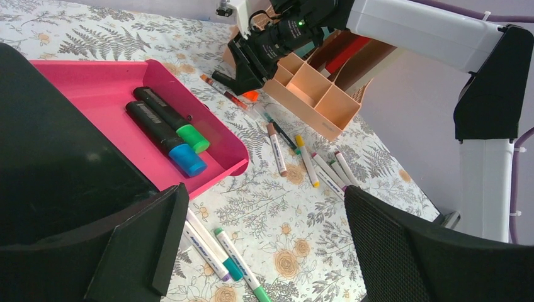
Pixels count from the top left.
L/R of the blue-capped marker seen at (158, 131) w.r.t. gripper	Left
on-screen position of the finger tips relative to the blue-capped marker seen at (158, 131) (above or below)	Below
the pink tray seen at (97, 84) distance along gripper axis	0.151m
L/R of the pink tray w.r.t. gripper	Left
